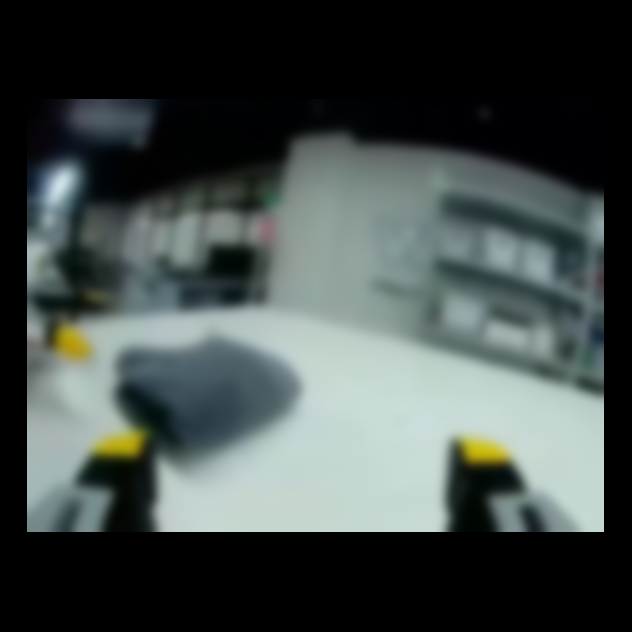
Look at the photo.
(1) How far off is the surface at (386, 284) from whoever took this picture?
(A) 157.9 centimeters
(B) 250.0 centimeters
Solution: B
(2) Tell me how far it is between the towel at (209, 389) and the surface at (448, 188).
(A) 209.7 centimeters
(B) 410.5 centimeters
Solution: A
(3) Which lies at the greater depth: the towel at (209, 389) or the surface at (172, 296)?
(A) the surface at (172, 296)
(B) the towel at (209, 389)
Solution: A
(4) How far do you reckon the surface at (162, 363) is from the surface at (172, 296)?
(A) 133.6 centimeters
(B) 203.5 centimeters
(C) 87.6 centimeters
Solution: B
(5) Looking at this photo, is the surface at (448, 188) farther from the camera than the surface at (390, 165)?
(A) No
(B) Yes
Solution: A
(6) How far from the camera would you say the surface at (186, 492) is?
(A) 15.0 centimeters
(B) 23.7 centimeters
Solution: A
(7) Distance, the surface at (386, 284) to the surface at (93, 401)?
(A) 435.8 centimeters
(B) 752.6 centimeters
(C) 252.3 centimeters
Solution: C
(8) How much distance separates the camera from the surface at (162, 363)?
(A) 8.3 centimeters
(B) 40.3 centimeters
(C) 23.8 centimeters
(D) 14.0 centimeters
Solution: C
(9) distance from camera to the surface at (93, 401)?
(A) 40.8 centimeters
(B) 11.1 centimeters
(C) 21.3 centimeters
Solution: C
